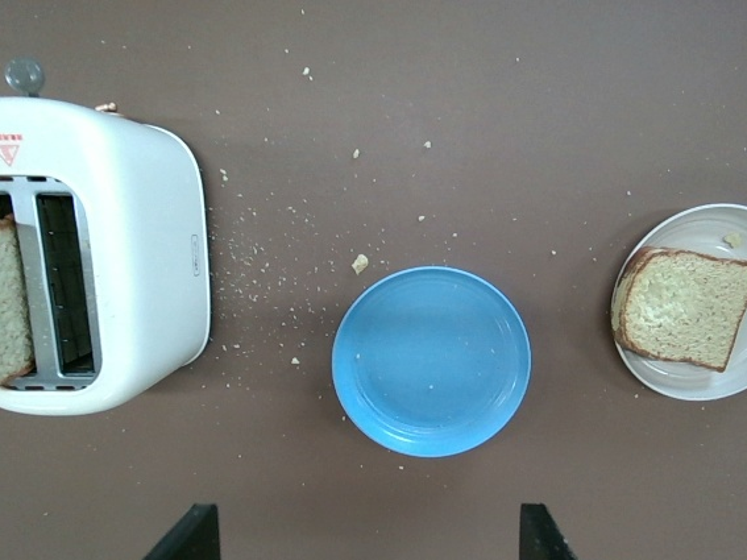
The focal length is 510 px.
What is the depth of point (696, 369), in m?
0.525
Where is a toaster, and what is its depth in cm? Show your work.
Pixel: (99, 187)
Opposite edges: (93, 109), (95, 411)
Size in the image = √((95 - 93)² + (411 - 109)²) = 302 px
Physical size ≈ 21.2 cm
Depth = focal length · physical size / size in the image = 510 · 21.2 / 302 = 35.8 cm
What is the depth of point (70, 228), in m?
0.372
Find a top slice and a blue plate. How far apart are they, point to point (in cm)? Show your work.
Top slice: at (681, 302), depth ≈ 48.7 cm
Blue plate: at (432, 349), depth ≈ 52.5 cm
Offset in the image plane ≈ 24.2 cm
Depth offset = 52.5 - 48.7 = 3.8 cm
Straight-line distance = √(offset in the image plane² + depth offset²) = √(24.2² + 3.8²) = 24.5 cm
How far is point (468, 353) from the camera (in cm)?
52.5
